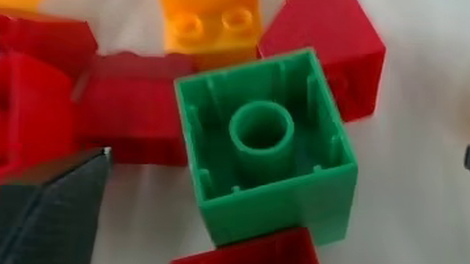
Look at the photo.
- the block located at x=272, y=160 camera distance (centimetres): 10.9
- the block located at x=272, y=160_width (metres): 0.032
